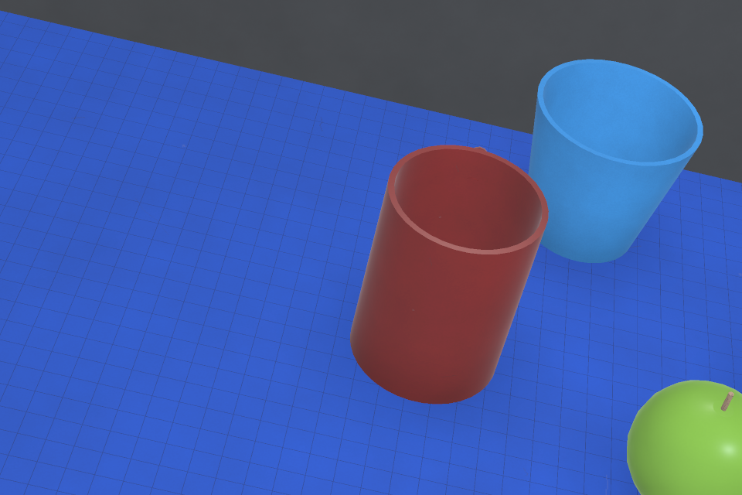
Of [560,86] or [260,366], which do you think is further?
[560,86]

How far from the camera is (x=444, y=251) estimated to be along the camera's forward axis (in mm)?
652

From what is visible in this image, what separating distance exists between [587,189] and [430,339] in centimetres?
13.9

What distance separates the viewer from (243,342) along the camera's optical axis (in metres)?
0.724

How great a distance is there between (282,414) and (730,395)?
204 mm

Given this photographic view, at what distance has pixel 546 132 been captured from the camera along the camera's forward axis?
77.0cm

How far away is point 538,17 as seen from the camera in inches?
41.71

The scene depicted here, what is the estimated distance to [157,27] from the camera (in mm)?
1110

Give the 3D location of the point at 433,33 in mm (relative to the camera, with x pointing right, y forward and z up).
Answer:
(46, 1080, 155)

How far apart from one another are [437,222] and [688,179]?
221 millimetres

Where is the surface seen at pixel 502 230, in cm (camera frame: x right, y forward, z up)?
(6.4, 72.2, 0.8)

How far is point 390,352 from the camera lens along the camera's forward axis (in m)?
0.703

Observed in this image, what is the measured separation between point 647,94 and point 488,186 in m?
0.151

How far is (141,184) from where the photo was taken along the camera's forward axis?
795mm

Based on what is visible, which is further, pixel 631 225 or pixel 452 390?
pixel 631 225

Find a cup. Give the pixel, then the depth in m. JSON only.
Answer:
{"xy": [613, 125], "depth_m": 0.833}

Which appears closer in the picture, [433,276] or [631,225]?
[433,276]

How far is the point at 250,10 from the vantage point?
1.089 metres
